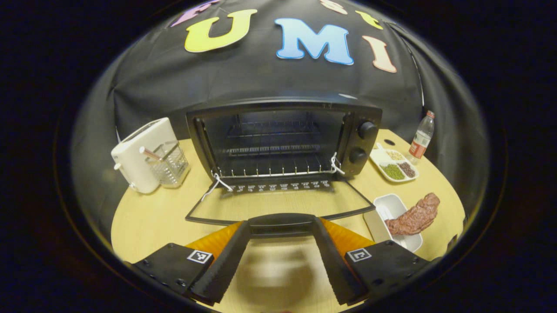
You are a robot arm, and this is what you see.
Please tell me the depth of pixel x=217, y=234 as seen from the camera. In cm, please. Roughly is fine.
approximately 10 cm
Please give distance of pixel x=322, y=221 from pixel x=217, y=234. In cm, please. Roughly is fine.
approximately 11 cm
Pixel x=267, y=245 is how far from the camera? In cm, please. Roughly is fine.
approximately 19 cm
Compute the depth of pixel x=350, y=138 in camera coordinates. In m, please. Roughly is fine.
approximately 0.23 m
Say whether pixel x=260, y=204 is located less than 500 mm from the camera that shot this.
yes
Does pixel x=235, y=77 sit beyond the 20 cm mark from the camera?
yes
